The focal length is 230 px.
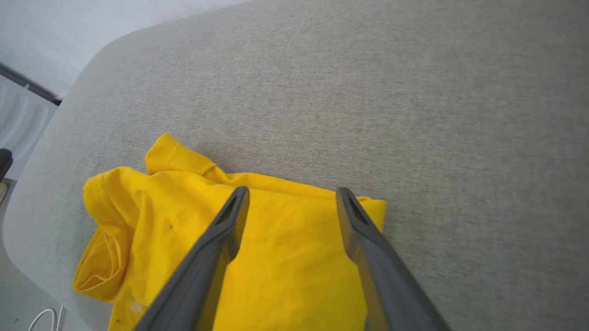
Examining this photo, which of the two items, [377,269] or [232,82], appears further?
[232,82]

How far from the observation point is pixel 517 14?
0.590ft

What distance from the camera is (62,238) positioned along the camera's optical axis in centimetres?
26.0

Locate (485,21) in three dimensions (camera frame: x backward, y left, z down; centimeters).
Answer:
(-18.5, -16.5, -12.2)

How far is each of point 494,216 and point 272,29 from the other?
0.948 ft

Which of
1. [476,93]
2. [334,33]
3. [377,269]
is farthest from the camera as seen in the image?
[334,33]

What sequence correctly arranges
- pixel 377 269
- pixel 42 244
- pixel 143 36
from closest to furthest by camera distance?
1. pixel 377 269
2. pixel 42 244
3. pixel 143 36

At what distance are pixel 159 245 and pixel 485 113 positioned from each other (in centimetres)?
24.7

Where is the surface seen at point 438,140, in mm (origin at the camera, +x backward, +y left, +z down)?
(-155, -100, -16)

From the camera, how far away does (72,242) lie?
0.250 metres

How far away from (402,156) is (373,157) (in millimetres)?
19

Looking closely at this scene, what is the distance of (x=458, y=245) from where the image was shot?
13.1 centimetres

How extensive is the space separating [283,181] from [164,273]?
0.105m

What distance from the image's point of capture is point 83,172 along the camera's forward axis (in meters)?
0.284

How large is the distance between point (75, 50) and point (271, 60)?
1.046 m

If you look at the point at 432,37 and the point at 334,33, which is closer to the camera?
the point at 432,37

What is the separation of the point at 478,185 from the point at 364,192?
0.225 feet

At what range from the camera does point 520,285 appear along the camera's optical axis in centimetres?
11.6

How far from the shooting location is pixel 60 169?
0.311 meters

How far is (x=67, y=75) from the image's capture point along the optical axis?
3.330ft

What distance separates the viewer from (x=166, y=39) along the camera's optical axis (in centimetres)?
38.0

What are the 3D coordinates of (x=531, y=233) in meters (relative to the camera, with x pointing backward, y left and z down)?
(-0.121, -0.134, 0.039)

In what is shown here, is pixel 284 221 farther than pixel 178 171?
No
